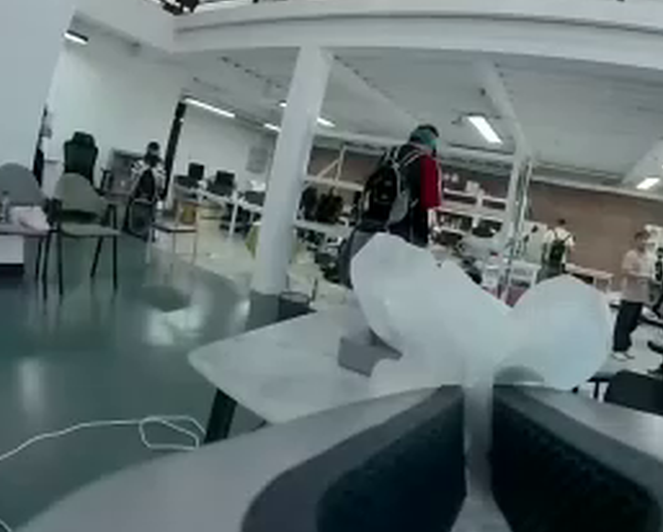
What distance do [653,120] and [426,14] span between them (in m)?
2.870

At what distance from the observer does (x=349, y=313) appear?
117.0cm

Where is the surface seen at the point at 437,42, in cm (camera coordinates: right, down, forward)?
(76.1, -180.0, 273.3)

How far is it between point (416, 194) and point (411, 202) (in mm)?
62

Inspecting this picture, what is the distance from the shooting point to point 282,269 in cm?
374.8

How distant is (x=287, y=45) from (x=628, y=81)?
3.358m

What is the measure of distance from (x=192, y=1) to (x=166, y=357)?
4.843m

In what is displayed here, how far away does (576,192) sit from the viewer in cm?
552.7

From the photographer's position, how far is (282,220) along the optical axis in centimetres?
360.7

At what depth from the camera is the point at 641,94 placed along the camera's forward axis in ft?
8.683

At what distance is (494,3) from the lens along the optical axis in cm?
233.3

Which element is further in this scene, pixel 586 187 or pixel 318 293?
pixel 586 187

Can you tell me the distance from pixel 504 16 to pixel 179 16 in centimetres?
419.3

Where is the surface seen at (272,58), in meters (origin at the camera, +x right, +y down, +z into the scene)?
(-0.805, -2.354, 4.291)

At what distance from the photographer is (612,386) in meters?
1.319

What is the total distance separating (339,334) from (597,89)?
3647mm

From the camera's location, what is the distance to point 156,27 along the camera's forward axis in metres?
4.473

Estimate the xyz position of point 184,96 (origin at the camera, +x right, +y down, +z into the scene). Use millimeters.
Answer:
(-2460, -2562, 6056)

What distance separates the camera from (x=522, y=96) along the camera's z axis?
3721 mm
